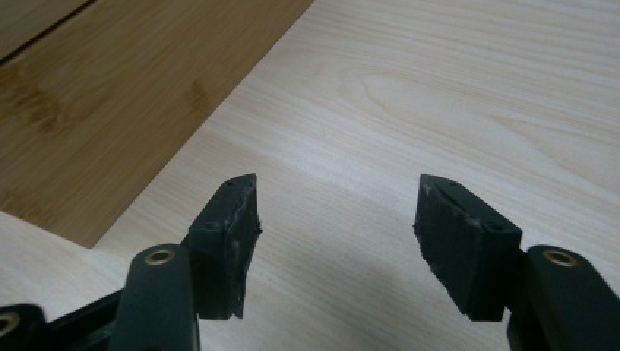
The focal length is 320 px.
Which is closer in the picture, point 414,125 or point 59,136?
point 59,136

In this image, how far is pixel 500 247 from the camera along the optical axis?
0.217 ft

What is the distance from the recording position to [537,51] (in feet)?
0.58

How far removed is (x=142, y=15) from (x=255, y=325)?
0.403 feet

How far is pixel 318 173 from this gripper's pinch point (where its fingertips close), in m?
0.04

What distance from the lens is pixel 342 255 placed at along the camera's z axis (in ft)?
0.42

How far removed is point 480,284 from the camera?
6.9 cm

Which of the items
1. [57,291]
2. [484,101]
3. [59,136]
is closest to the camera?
[59,136]

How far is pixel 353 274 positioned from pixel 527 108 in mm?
122

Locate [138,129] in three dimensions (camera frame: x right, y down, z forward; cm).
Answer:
(-7.4, -2.0, 13.6)

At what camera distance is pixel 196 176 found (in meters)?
0.15

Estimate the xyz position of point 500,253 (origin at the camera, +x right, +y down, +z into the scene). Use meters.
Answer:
(0.040, 0.017, 0.067)

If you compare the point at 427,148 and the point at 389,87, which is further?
the point at 389,87

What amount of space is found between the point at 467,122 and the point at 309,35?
0.11 m

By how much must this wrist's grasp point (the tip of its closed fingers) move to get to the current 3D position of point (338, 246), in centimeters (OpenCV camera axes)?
(0.3, 2.3, 1.8)

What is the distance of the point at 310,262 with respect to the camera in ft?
0.42

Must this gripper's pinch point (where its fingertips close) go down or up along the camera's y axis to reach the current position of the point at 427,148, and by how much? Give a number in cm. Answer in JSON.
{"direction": "up", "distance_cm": 1.9}

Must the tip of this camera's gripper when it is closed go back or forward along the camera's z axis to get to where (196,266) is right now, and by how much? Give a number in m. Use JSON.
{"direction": "back", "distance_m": 0.044}

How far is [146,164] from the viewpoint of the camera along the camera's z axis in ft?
0.48

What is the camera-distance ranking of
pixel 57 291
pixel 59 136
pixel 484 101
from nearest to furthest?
pixel 59 136 → pixel 57 291 → pixel 484 101

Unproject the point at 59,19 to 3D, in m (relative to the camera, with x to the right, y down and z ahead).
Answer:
(-0.076, -0.047, 0.096)

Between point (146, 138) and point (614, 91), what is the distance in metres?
0.23

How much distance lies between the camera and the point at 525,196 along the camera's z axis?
134mm

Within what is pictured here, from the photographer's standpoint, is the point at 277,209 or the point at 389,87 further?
the point at 389,87

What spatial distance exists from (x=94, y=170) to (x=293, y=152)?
84 mm

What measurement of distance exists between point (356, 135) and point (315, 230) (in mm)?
54

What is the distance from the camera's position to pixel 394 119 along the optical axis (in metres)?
0.16
